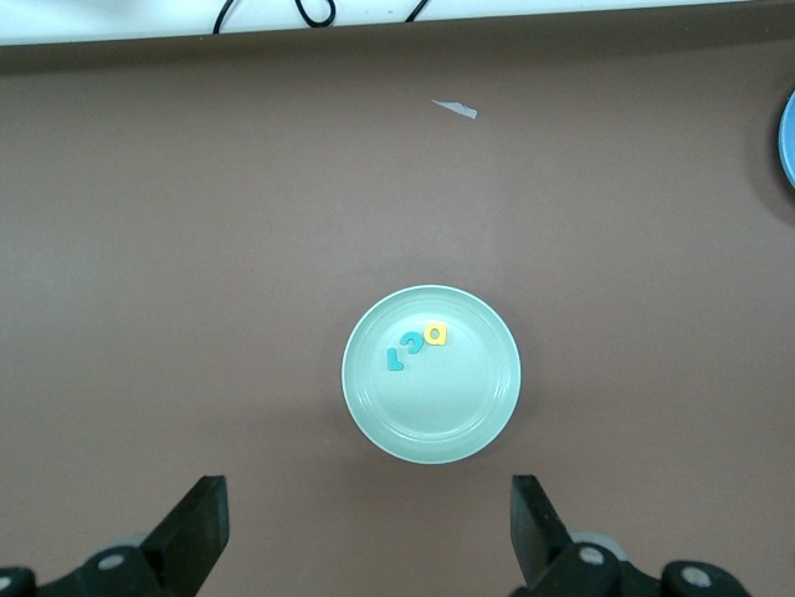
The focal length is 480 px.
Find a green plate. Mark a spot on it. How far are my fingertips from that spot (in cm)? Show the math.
Where the fingertips would meet: pixel (371, 486), depth ≈ 16.4 cm
Green plate: pixel (431, 367), depth ≈ 55.1 cm
Forward = object depth − fingertip depth = 55.1 − 16.4 = 38.7 cm
Right of the fingertips ≈ 4.5 cm
Down from the fingertips ≈ 1.0 cm
Distance = √(forward² + right² + down²) = √(38.7² + 4.5² + 1.0²) = 39.0 cm
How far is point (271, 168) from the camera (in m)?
0.568
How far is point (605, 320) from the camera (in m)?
0.552
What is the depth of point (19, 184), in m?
0.578
